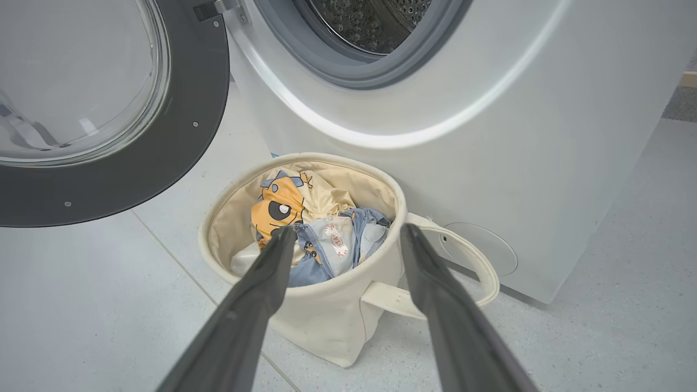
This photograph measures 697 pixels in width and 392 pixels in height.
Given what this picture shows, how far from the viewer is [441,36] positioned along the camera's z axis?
24.9 cm

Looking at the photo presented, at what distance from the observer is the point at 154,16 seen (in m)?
0.333

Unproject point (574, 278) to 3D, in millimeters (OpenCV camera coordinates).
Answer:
(360, 130, 406)

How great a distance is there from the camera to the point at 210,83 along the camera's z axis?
0.414 metres

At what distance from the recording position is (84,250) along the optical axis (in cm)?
78.0

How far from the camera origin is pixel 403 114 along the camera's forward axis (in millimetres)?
339

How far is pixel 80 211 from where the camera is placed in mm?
347

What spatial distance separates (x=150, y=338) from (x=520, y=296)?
0.665m

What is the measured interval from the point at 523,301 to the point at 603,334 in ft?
0.339

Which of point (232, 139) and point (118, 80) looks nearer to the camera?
point (118, 80)

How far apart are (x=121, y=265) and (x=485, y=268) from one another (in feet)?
2.788

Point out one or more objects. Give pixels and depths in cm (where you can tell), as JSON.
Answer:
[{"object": "perforated metal drum", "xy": [371, 21]}, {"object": "washing machine", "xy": [517, 164], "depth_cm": 26.2}]

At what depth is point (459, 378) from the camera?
0.197 ft

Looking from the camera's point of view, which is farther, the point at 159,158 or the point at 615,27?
the point at 159,158

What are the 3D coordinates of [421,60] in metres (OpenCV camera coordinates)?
(0.080, -0.141, 0.278)

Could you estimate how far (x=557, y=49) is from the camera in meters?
0.186

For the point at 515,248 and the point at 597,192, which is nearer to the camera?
the point at 597,192

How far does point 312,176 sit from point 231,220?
0.488ft
